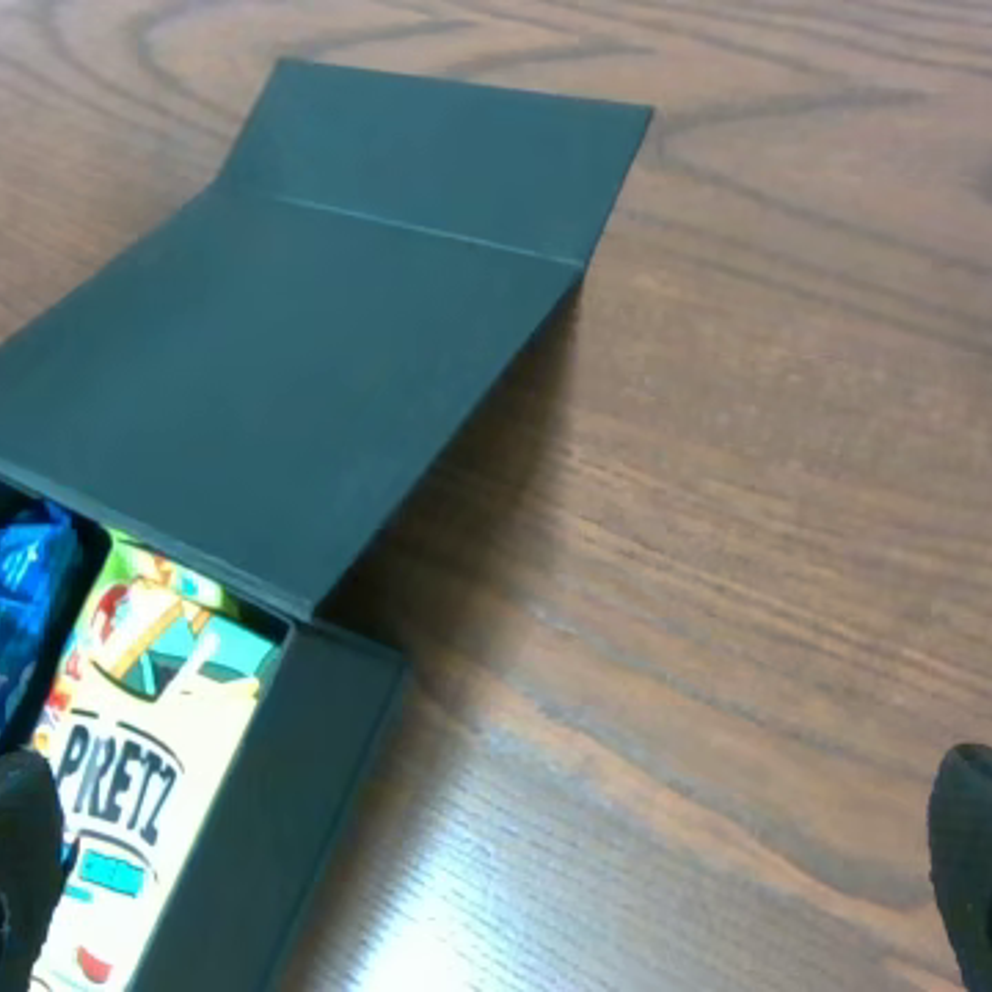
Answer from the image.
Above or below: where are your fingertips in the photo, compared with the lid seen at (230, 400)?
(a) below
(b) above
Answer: a
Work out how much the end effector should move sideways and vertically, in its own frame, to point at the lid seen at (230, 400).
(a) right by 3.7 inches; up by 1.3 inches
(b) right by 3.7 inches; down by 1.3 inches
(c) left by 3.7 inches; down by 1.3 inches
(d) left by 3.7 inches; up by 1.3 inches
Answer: c
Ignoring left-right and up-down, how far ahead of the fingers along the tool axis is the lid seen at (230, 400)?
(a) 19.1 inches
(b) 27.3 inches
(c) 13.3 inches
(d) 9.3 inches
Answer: d
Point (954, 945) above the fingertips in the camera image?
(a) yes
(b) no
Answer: b
